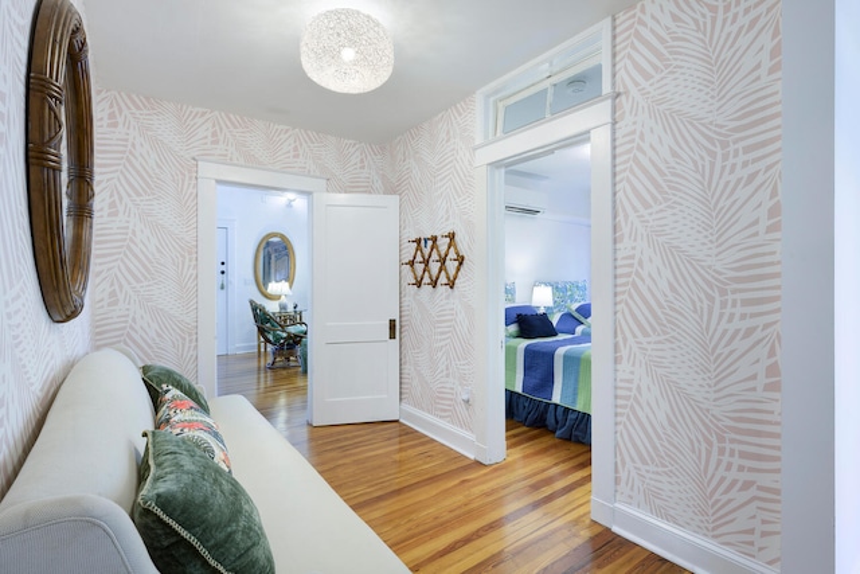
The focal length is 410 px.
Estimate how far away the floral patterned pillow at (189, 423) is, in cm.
142.8
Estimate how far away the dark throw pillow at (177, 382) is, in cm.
198.4
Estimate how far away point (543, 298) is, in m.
5.695
